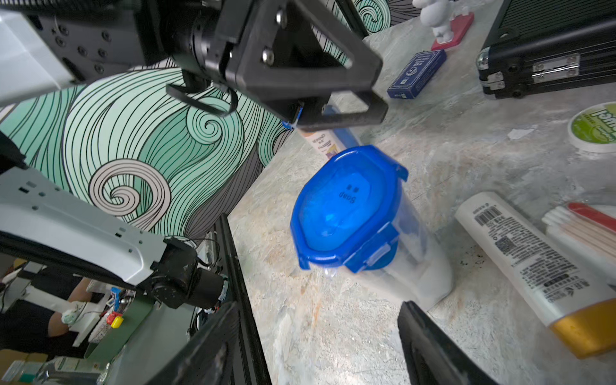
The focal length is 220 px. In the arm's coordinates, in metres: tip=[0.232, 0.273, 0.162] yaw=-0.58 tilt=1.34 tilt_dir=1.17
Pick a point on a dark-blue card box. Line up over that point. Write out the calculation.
Dark-blue card box: pixel (416, 73)
Going straight down, the gripper lands at: (431, 372)
Gap right in the picture ≈ 0.130 m, after correcting for the viewing angle (in raw pixels, the point is left of the landing spot)
Gap up in the picture ≈ 0.382 m
Picture right, in the arm's axes = (cos(yaw), sin(yaw)) = (cos(-0.58), sin(-0.58)) = (0.836, -0.548)
Picture up, in the arm's axes = (-sin(yaw), cos(yaw)) = (0.548, 0.836)
Move = gap right × picture right + gap up × picture up = 0.130 × (0.836, -0.548) + 0.382 × (0.548, 0.836) = (0.318, 0.248) m
Target = tip + move = (0.232, 0.273) + (0.318, 0.248) = (0.550, 0.521) m
Distance to move = √(0.318² + 0.248²) = 0.403 m
Lined up before the move (within 0.02 m)? 0.403 ≥ 0.02, so no
